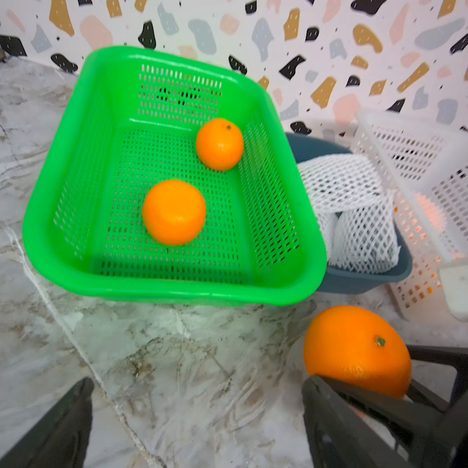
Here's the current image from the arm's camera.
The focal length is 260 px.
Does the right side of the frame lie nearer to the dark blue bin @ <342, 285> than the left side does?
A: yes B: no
A: yes
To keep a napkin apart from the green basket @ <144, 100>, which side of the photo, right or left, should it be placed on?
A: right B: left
A: right
